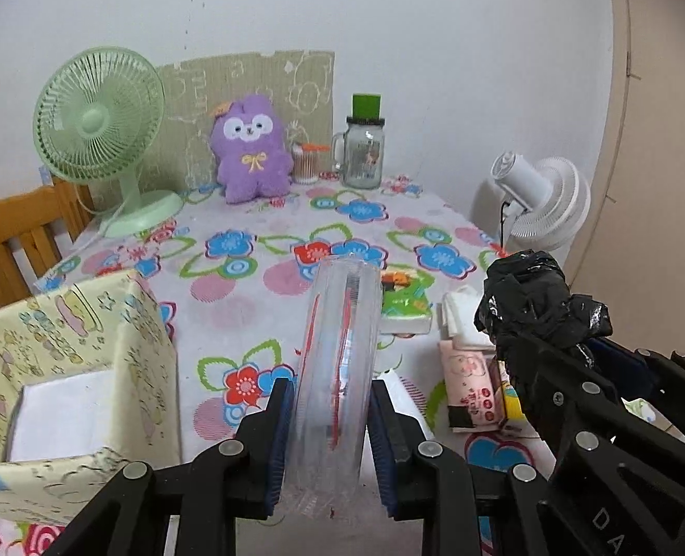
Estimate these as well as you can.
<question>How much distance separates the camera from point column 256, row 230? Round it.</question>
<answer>Around 45 centimetres</answer>
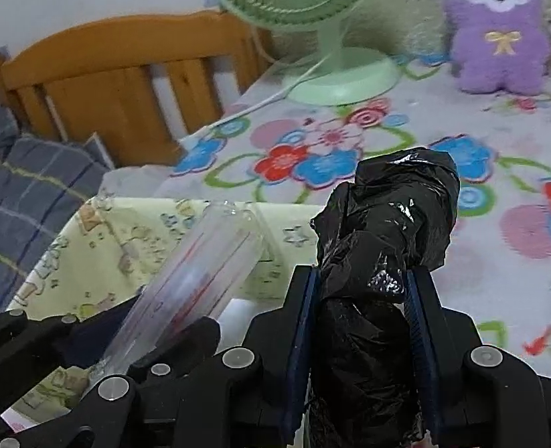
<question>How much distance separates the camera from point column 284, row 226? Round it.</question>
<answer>Around 23 centimetres</answer>
